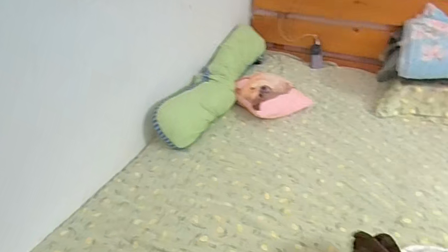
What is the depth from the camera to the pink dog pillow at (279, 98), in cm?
145.7
